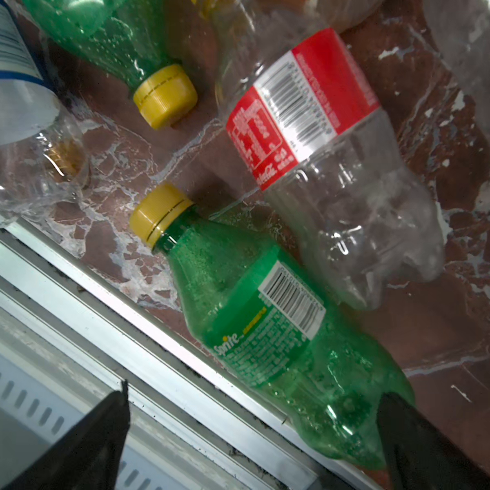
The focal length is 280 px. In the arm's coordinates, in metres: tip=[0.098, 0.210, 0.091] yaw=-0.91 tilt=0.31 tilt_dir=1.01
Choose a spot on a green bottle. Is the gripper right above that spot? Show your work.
Green bottle: pixel (264, 319)
Going straight down, the gripper lands at: (253, 363)
Offset right in the image ≈ 0.004 m
Offset up in the image ≈ 0.018 m
Image right, in the arm's axes = (cos(yaw), sin(yaw)) = (cos(-0.91), sin(-0.91)) = (0.614, -0.790)
Image up, in the arm's axes = (-sin(yaw), cos(yaw)) = (0.790, 0.614)
Move = offset right * image right + offset up * image up = 0.004 * (0.614, -0.790) + 0.018 * (0.790, 0.614) = (0.017, 0.008) m
Target = tip + move = (0.098, 0.210) + (0.017, 0.008) = (0.115, 0.218) m
Length of the move = sqrt(0.017^2 + 0.008^2) = 0.019 m
Lined up (within 0.02 m)? 0.019 < 0.02, so yes
